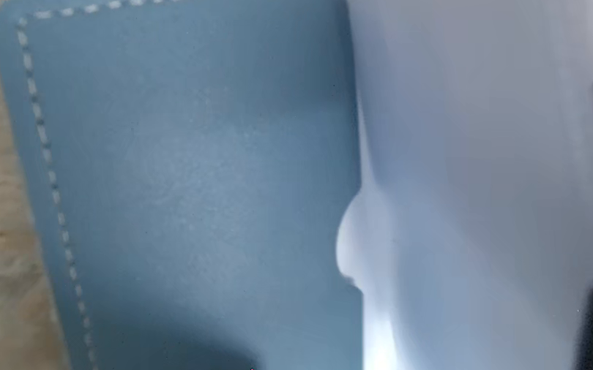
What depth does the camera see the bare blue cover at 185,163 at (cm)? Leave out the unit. 8.2
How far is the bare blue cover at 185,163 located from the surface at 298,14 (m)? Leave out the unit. 0.032
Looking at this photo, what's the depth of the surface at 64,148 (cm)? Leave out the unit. 7.1
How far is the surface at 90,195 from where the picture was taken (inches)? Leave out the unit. 3.0
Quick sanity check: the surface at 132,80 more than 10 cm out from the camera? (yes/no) no
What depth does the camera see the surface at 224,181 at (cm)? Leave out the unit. 8.8
